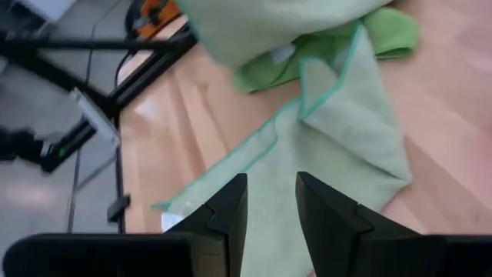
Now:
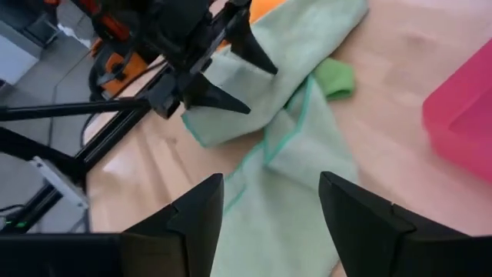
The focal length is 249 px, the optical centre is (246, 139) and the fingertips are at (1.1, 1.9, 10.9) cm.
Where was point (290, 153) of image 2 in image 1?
[329, 111]
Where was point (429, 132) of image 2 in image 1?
out of view
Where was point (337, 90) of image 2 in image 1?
[394, 48]
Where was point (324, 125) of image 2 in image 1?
[370, 87]
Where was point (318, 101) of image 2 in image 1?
[365, 59]
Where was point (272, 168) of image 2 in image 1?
[308, 124]
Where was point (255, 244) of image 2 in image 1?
[281, 198]
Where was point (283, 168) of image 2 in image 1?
[319, 126]
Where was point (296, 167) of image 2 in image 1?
[334, 126]
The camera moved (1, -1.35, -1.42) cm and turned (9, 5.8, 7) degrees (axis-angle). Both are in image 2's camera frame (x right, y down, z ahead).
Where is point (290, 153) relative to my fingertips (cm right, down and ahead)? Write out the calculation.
Same point in image 1: (329, 111)
Lens distortion: small
With the camera's turn undone = (329, 111) rotated by (-9, -5.8, -7) degrees = (300, 142)
Parallax in y = 142 - 153 = -11 px
Pixels from centre = 142 - 139 = 3 px
Depth = (focal length * move down - pixels from centre * move ahead) / parallax = (249 * (-1.35) - 3 * (-1.42)) / (-11) = (-336.15 - (-4.26)) / (-11) = -331.89 / (-11) = 30.2 cm
Right of the camera = (x - centre x) * depth / focal length = (290 - 246) * 30.2 / 249 = 5.3 cm
Down from the camera = (y - centre y) * depth / focal length = (153 - 139) * 30.2 / 249 = 1.7 cm
From the fingertips = (right, down, depth) - fingertips = (5.3, 1.7, 30.2) - (1.1, 1.9, 10.9) = (4.2, -0.2, 19.3) cm
Between the fingers? no
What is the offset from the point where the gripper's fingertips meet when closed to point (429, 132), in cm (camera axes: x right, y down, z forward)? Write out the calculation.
Same point in image 1: out of view, so can't triangulate
Depth by eye ≈ 22.6 cm
Right of the camera ≈ 16.8 cm
Down from the camera ≈ -0.6 cm
From the fingertips = (right, down, depth) - fingertips = (16.8, -0.6, 22.6) - (1.1, 1.9, 10.9) = (15.7, -2.5, 11.7) cm
Between the fingers? no
